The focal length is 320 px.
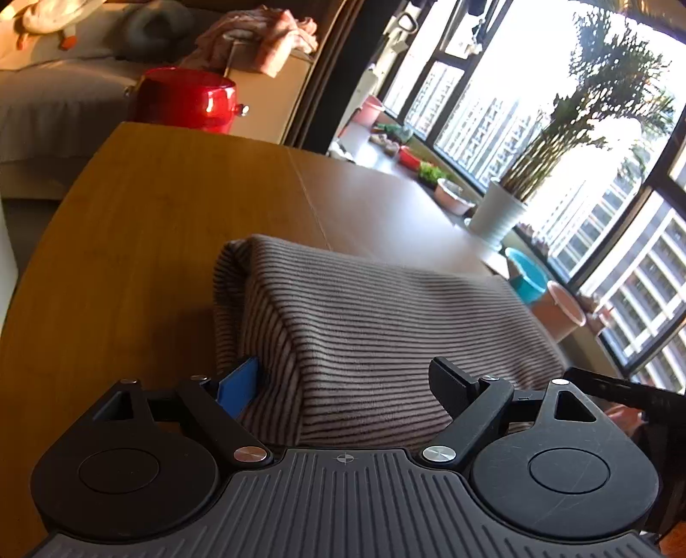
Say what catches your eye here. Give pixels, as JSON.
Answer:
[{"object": "striped cloth", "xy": [377, 326]}]

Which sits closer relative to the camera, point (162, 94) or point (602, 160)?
point (162, 94)

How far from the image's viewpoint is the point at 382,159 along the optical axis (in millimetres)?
2615

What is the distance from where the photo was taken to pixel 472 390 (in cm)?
10.5

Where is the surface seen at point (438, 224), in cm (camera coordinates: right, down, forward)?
(15.1, -9.3, 49.2)

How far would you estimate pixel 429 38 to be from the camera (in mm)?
2903

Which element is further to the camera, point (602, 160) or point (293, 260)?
point (602, 160)

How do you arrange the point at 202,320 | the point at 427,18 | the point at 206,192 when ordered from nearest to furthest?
the point at 202,320, the point at 206,192, the point at 427,18

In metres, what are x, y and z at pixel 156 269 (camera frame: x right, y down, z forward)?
(-0.137, -0.010, 0.208)

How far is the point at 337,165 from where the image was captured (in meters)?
0.495

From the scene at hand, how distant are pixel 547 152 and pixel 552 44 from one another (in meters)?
1.172

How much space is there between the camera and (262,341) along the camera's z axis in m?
0.141

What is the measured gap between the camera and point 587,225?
5.337 ft

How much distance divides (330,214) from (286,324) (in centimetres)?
24.2

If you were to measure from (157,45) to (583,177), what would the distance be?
2.462 meters

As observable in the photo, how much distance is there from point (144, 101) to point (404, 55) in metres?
4.048

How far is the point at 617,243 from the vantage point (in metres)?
1.426

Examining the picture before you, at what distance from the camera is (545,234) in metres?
1.928
